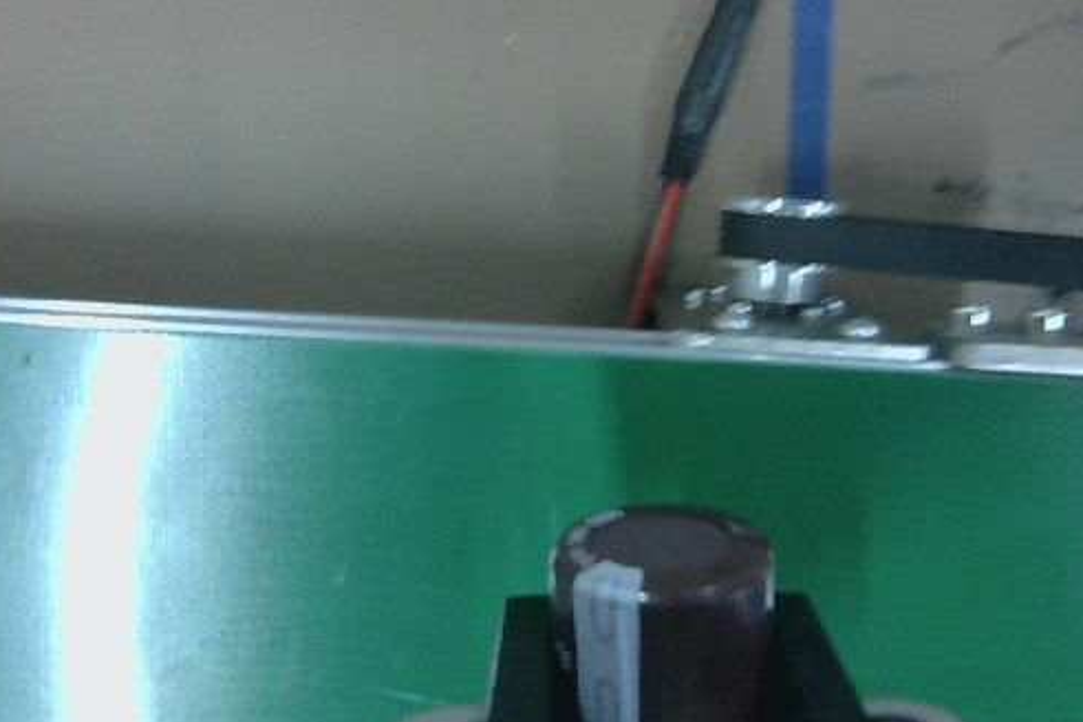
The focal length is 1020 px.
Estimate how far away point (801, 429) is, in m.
0.175
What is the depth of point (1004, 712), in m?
0.183
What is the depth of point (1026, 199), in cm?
23.7
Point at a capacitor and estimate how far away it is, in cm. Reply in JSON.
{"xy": [665, 590], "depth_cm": 12.2}
